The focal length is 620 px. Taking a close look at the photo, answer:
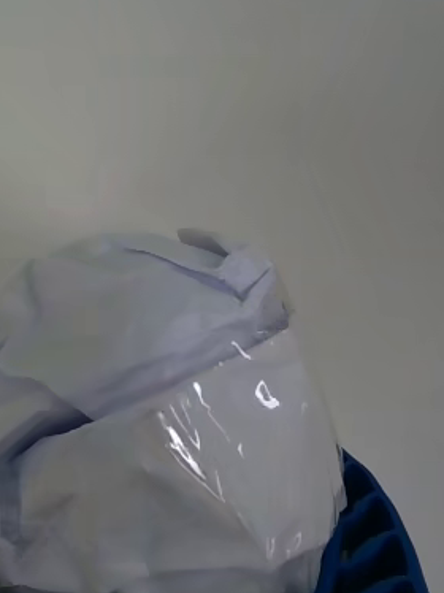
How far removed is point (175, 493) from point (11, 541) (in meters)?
0.025

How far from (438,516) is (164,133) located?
0.132 metres

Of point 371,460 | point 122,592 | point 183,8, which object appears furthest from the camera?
point 183,8

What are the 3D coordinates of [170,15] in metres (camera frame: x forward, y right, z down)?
(0.201, -0.017, -0.093)

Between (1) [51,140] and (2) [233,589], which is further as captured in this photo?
(1) [51,140]

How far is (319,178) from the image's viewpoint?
193 mm

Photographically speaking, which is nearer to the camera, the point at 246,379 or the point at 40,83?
the point at 246,379

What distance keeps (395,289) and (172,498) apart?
0.118m

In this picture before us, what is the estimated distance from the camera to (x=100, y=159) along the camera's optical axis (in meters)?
0.182

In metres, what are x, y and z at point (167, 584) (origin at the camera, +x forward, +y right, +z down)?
(0.090, -0.008, 0.041)

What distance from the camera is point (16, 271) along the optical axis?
16.8cm

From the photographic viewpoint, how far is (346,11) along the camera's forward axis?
0.697 ft

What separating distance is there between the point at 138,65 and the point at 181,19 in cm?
2.4

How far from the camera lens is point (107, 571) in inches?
3.45

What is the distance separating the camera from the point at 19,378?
94mm

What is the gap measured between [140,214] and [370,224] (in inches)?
2.74

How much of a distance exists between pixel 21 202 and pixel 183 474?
0.371 feet

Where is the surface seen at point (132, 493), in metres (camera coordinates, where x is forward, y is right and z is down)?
(0.088, -0.013, 0.028)

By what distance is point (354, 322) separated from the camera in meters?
0.182

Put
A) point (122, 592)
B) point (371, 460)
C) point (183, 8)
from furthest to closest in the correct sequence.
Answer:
point (183, 8) → point (371, 460) → point (122, 592)

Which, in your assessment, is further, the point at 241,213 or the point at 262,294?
the point at 241,213

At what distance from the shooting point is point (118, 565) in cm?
8.8

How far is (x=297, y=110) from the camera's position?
0.198m
